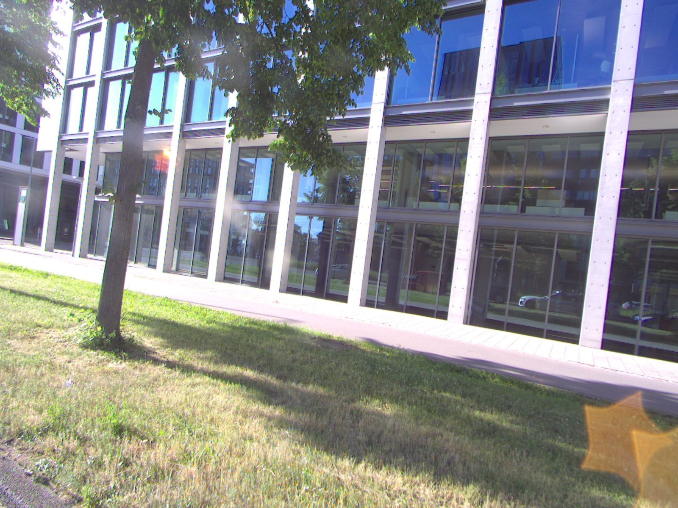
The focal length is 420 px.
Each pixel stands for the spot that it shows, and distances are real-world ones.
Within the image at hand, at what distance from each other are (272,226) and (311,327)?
13063 millimetres

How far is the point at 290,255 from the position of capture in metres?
17.7

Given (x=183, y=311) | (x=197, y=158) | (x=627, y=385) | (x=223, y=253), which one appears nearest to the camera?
(x=627, y=385)

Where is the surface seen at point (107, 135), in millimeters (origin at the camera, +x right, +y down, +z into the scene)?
(-13710, -6766, 24567)

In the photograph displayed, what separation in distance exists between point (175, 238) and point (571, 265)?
17.8m

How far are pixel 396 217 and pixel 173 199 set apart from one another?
458 inches

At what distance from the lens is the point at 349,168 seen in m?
6.15

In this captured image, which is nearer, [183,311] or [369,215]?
[183,311]

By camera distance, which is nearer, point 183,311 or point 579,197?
point 183,311

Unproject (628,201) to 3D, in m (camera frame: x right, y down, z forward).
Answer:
(16.27, -2.84, 24.06)

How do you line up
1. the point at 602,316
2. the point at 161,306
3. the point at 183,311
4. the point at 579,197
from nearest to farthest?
1. the point at 183,311
2. the point at 161,306
3. the point at 602,316
4. the point at 579,197

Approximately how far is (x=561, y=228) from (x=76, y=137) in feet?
90.3

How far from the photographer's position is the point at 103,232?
98.9 feet

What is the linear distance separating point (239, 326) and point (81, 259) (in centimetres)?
2025

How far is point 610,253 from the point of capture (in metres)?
11.7

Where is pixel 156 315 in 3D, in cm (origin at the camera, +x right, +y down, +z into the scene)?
(-353, 115, 798)

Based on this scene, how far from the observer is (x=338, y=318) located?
1197 centimetres

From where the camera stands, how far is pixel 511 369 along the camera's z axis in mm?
7802

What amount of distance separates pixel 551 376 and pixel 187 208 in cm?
2051

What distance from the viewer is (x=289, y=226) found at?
1744 centimetres

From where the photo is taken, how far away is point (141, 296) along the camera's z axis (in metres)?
11.5

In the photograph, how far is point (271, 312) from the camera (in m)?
11.7

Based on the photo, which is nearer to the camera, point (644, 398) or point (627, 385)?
point (644, 398)
